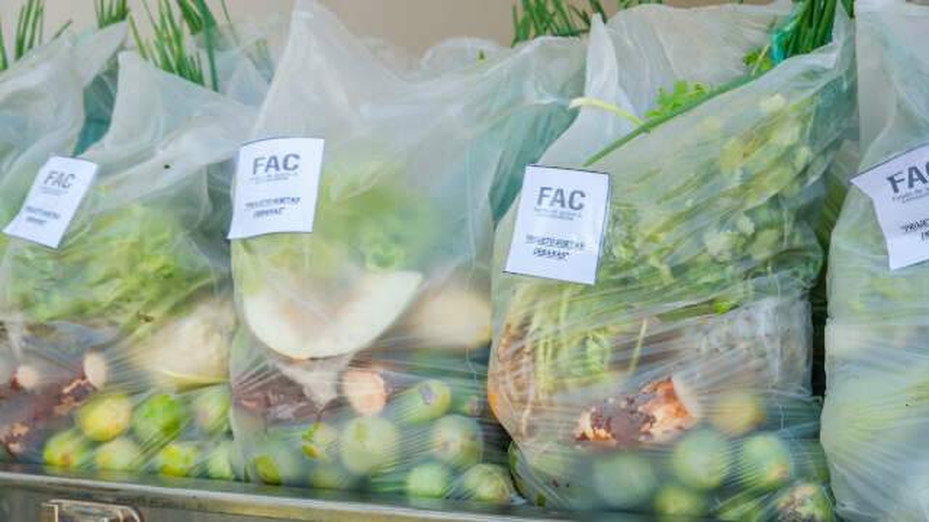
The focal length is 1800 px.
Teleop here, how wide is the brussels sprout at pixel (x=624, y=480) so I can set the jaws? Answer in meters. Digits only.
0.04
What width must the gripper clear to close on the label attached to bag at pixel (x=559, y=225)? Answer in meters. Digits only.
0.06
Estimate the real-world distance between the brussels sprout at pixel (x=624, y=480) and the label attached to bag at pixel (x=559, y=225). Answer in meters. Digits only.
0.18
